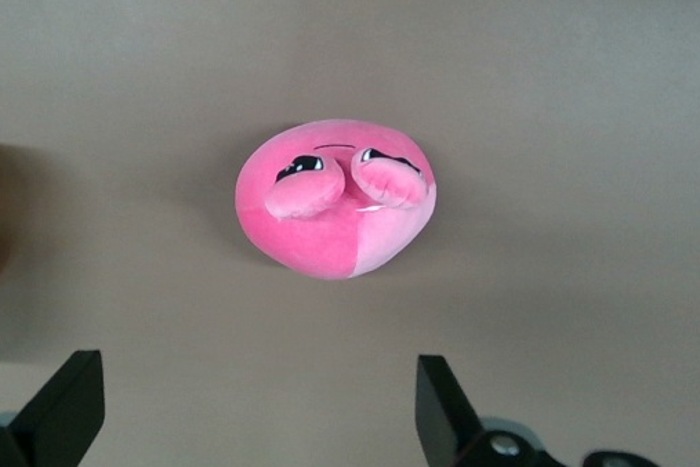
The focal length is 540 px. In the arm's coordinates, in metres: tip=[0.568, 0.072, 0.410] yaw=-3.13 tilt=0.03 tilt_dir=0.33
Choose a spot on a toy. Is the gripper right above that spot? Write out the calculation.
Toy: pixel (340, 206)
Spot straight below the gripper: (291, 218)
Error right in the image ≈ 0.037 m
Error up in the image ≈ 0.001 m
Image right, in the arm's axes = (cos(yaw), sin(yaw)) = (cos(-3.13), sin(-3.13)) = (-1.000, -0.012)
Image up, in the arm's axes = (-sin(yaw), cos(yaw)) = (0.012, -1.000)
Move = error right × image right + error up × image up = 0.037 × (-1.000, -0.012) + 0.001 × (0.012, -1.000) = (-0.037, -0.001) m
Goal = tip + move = (0.568, 0.072) + (-0.037, -0.001) = (0.531, 0.071) m
Length of the move = √((-0.037)² + (-0.001)²) = 0.037 m
Lined up (within 0.02 m)? 0.037 ≥ 0.02, so no
